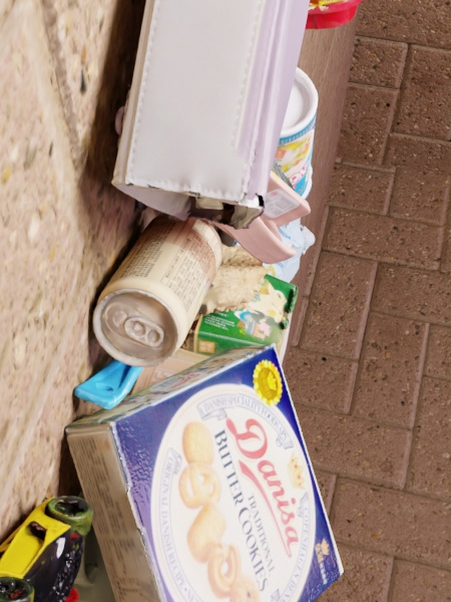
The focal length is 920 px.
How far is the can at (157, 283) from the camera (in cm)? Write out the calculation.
Opposite edges: (196, 219), (122, 363)
True size ~ 10.5 cm
Size in the image = sqrt((196 - 122)**2 + (363 - 219)**2) = 162 px
Distance = focal length * true size / size in the image = 920 * 10.5 / 162 = 59.6 cm
